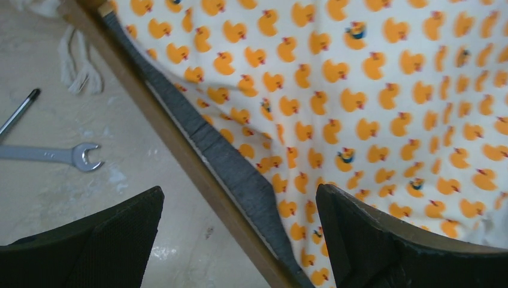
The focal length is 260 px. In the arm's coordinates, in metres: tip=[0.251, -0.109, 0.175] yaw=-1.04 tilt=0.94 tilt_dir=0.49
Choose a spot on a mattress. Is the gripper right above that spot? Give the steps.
Mattress: pixel (238, 175)
Going straight down, the gripper lands at: (241, 182)
Offset right in the image: about -0.002 m
Offset up in the image: about 0.006 m
Image right, in the arm's axes = (cos(yaw), sin(yaw)) = (cos(-1.04), sin(-1.04)) = (0.506, -0.862)
Image up, in the arm's axes = (-sin(yaw), cos(yaw)) = (0.862, 0.506)
Move = offset right * image right + offset up * image up = -0.002 * (0.506, -0.862) + 0.006 * (0.862, 0.506) = (0.004, 0.005) m
Goal = tip + move = (0.251, -0.109) + (0.004, 0.005) = (0.255, -0.104) m
Length of the move = sqrt(0.004^2 + 0.005^2) = 0.006 m
Lined up (within 0.02 m)? 0.006 < 0.02, so yes
